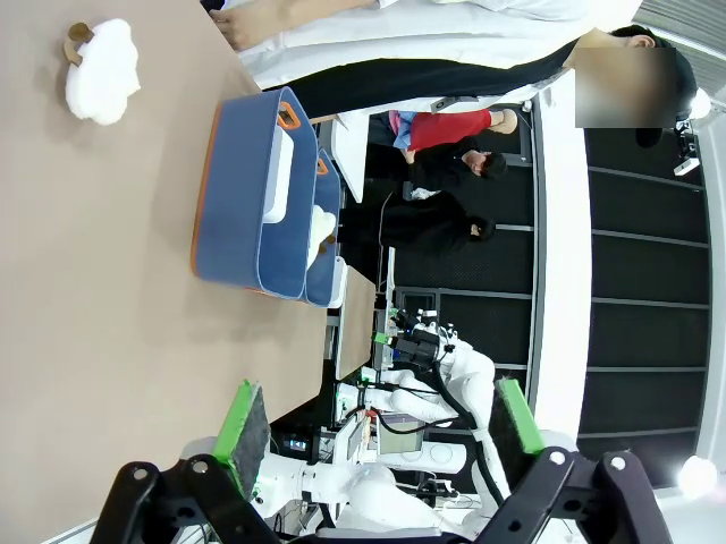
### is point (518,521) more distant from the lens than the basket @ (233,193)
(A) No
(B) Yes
(A) No

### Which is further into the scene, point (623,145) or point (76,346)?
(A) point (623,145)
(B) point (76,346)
(A) point (623,145)

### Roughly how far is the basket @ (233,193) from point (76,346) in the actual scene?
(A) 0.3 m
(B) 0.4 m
(A) 0.3 m

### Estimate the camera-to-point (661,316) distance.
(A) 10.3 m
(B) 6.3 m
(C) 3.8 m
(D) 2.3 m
(C) 3.8 m

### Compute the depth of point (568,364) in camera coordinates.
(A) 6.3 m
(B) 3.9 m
(B) 3.9 m

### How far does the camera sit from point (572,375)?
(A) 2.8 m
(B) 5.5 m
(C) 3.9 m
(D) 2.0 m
(C) 3.9 m

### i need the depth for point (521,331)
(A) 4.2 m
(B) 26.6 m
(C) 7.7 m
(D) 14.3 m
(A) 4.2 m

